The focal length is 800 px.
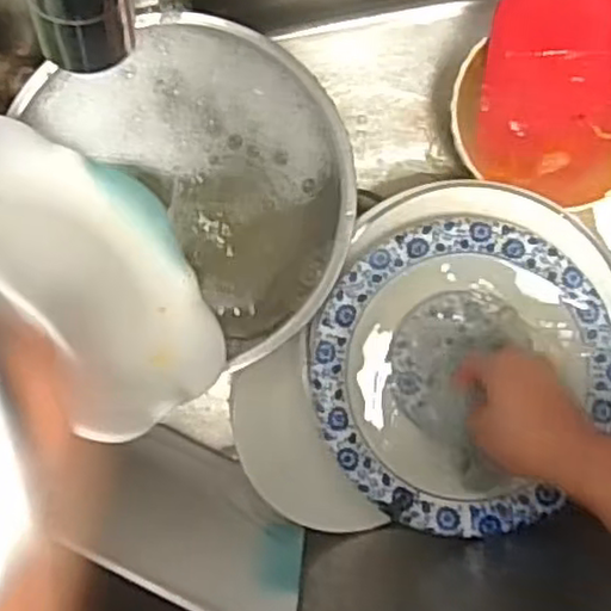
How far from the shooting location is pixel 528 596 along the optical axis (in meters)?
0.573

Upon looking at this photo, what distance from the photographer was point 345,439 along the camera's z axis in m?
0.580

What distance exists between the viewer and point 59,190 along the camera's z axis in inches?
20.92

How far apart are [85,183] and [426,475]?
315mm

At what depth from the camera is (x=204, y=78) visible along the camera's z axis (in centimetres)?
57.1

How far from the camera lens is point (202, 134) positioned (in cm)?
57.6

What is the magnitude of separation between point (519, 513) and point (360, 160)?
294 mm

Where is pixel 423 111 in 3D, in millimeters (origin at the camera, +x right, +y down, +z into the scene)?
(99, -167, 662)

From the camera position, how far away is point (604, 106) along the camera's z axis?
23.28 inches

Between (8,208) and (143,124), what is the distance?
119mm

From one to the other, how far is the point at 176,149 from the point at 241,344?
0.491 feet

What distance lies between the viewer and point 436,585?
57.1 centimetres

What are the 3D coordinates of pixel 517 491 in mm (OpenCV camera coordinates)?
(147, 125, 589)

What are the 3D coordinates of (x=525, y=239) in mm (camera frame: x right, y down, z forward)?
(158, -51, 580)

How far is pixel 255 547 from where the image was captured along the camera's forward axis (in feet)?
1.921

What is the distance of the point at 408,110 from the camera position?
662mm

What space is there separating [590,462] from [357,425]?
0.550 ft

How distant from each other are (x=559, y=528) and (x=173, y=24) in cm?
45.2
